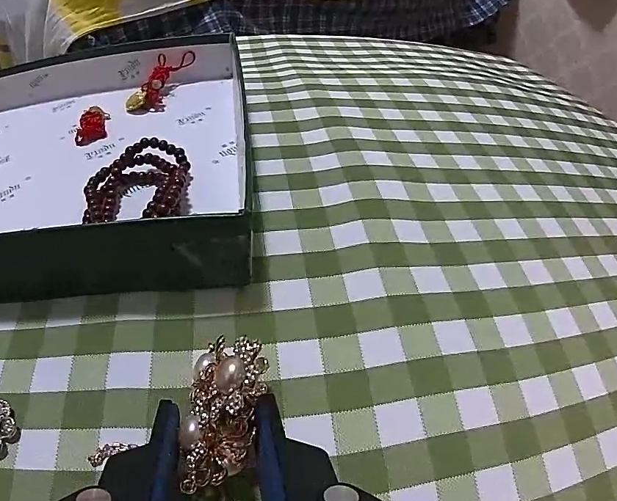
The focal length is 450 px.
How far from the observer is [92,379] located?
0.13m

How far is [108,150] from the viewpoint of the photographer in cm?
23.5

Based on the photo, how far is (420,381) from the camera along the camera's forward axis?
0.14 meters

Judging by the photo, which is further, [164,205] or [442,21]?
[442,21]

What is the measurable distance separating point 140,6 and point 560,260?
0.55 meters

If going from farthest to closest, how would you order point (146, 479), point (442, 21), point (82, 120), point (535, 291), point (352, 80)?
point (442, 21) > point (352, 80) > point (82, 120) > point (535, 291) > point (146, 479)

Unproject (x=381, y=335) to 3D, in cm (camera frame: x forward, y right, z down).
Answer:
(15.8, 2.7, 3.0)

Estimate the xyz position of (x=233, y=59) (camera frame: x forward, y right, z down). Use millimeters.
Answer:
(299, -48, -137)

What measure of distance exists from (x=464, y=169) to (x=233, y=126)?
0.14m

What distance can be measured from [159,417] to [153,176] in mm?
137

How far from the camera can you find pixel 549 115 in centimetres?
33.3

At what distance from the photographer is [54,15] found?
1.349 feet

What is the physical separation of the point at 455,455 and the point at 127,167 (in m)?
0.20

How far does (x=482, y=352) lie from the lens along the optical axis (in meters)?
0.16

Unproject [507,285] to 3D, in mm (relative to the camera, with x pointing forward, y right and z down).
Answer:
(182, 87, 13)

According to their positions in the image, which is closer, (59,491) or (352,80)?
(59,491)

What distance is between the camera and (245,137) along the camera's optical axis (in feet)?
0.60

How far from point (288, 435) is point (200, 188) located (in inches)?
4.99

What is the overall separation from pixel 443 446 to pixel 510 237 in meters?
0.12

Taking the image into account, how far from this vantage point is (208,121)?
26.1 centimetres

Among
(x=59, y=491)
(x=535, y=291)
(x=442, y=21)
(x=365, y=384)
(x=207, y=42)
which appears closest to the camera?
(x=59, y=491)

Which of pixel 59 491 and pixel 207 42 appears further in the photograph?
pixel 207 42

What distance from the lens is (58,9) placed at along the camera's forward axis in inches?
16.27
